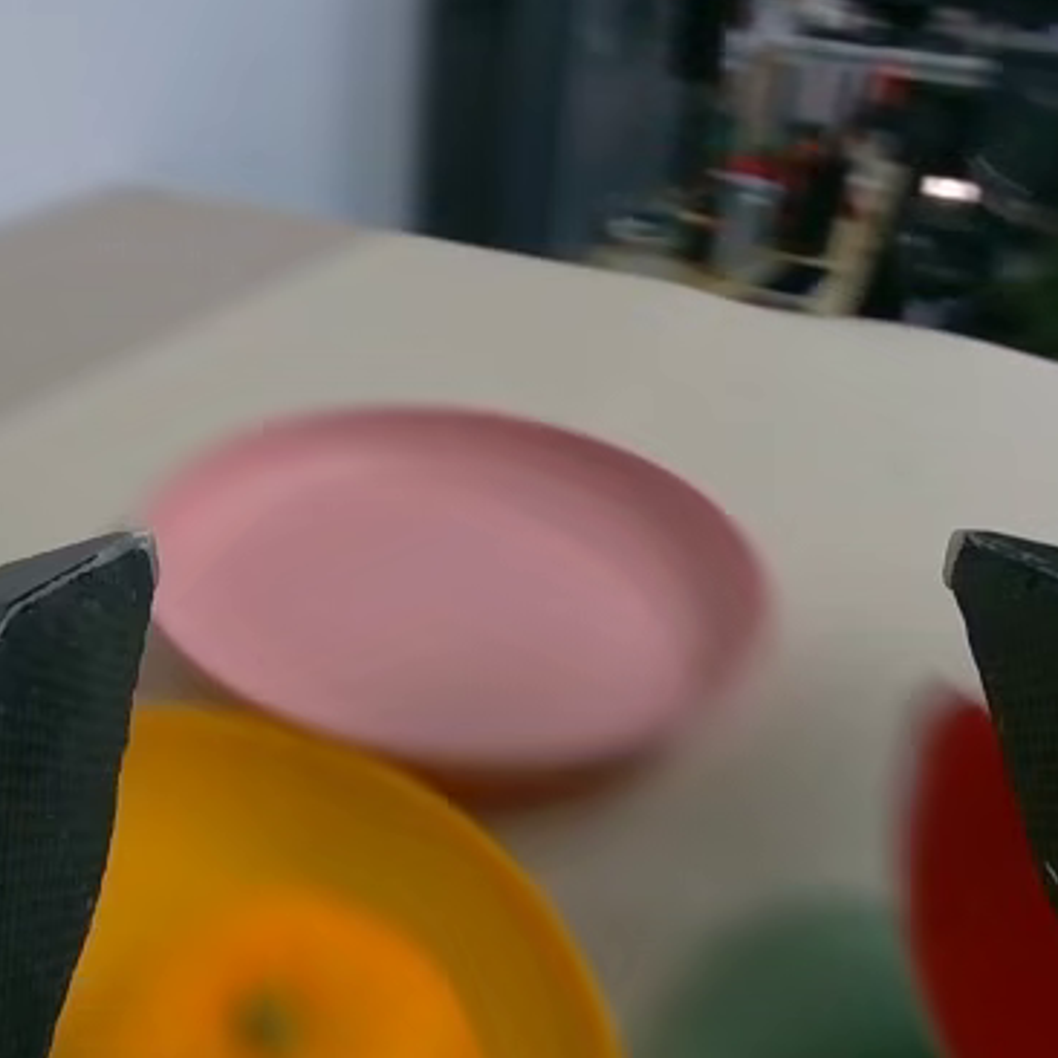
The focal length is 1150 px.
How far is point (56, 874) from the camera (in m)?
0.078
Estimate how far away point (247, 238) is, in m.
0.751
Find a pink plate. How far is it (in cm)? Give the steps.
Position in the image: (573, 648)
Endpoints: (158, 500), (735, 670)
Apparent span = √((735 - 158)² + (670 - 500)²) = 602 px
Physical span ≈ 18.8 cm
Distance = focal length · physical span / apparent span = 1150 · 18.8 / 602 = 35.9 cm
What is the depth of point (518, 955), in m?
0.228
